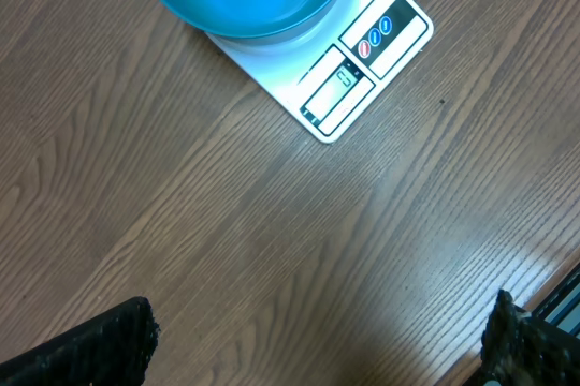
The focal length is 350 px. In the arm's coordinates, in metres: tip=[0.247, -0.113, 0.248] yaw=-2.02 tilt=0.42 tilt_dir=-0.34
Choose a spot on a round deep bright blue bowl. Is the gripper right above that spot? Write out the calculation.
Round deep bright blue bowl: pixel (246, 23)
Going straight down, the gripper lands at: (336, 217)
Offset right in the image ≈ -0.069 m
Offset up in the image ≈ 0.157 m
Image right, in the arm's axes = (cos(yaw), sin(yaw)) = (cos(-2.02), sin(-2.02)) = (-0.434, -0.901)
Image up, in the arm's axes = (-sin(yaw), cos(yaw)) = (0.901, -0.434)
Move = offset right · image right + offset up · image up = -0.069 · (-0.434, -0.901) + 0.157 · (0.901, -0.434) = (0.171, -0.006) m
New position = tip + move = (0.247, -0.113) + (0.171, -0.006) = (0.418, -0.119) m
Distance to move = √(0.171² + (-0.006)²) = 0.171 m
Lined up (within 0.02 m)? 0.171 ≥ 0.02, so no
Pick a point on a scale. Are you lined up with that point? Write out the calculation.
Scale: pixel (325, 69)
Going straight down, the gripper lands at: (336, 217)
Offset right in the image ≈ -0.012 m
Offset up in the image ≈ 0.142 m
Image right, in the arm's axes = (cos(yaw), sin(yaw)) = (cos(-2.02), sin(-2.02)) = (-0.434, -0.901)
Image up, in the arm's axes = (-sin(yaw), cos(yaw)) = (0.901, -0.434)
Move = offset right · image right + offset up · image up = -0.012 · (-0.434, -0.901) + 0.142 · (0.901, -0.434) = (0.133, -0.051) m
New position = tip + move = (0.247, -0.113) + (0.133, -0.051) = (0.380, -0.164) m
Distance to move = √(0.133² + (-0.051)²) = 0.142 m
Lined up (within 0.02 m)? 0.142 ≥ 0.02, so no
